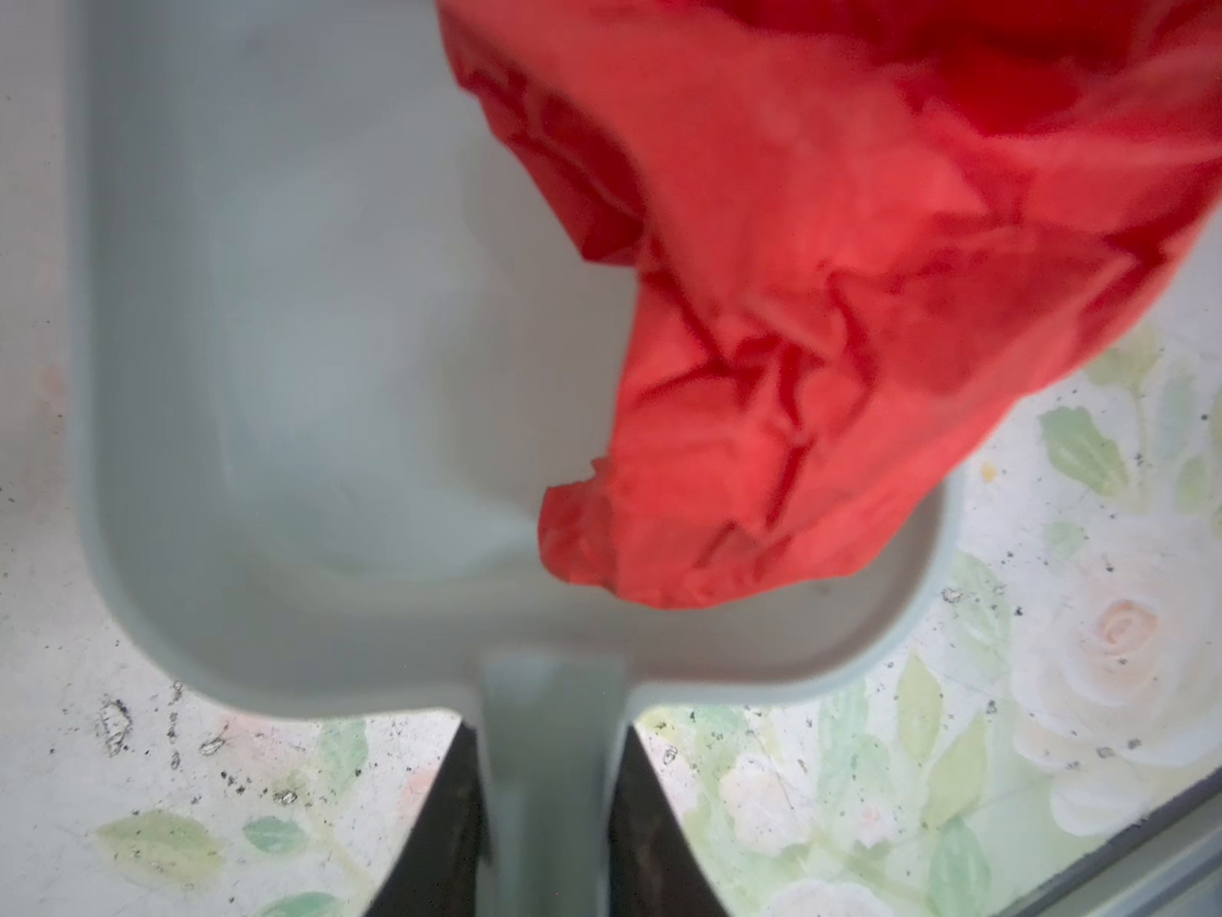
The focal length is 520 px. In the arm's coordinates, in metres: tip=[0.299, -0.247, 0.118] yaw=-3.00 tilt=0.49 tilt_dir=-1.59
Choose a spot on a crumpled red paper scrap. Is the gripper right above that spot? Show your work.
Crumpled red paper scrap: at (863, 318)
Where the gripper would land: (540, 739)
Error right in the picture ≈ 0.034 m
Error up in the picture ≈ 0.064 m
Picture right, in the arm's axes = (cos(yaw), sin(yaw)) = (cos(-3.00), sin(-3.00)) = (-0.990, -0.141)
Picture up, in the arm's axes = (-sin(yaw), cos(yaw)) = (0.141, -0.990)
Move = error right · picture right + error up · picture up = 0.034 · (-0.990, -0.141) + 0.064 · (0.141, -0.990) = (-0.025, -0.068) m
New position = tip + move = (0.299, -0.247) + (-0.025, -0.068) = (0.274, -0.315) m
Distance to move = √((-0.025)² + (-0.068)²) = 0.072 m
Lined up (within 0.02 m)? 0.072 ≥ 0.02, so no
